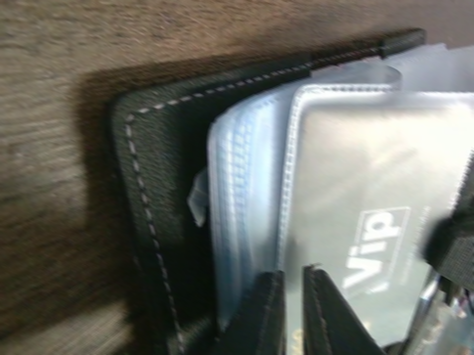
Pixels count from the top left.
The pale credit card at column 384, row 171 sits 0.038 m from the gripper's fingertips.
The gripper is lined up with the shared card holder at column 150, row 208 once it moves 0.025 m left and 0.035 m up.
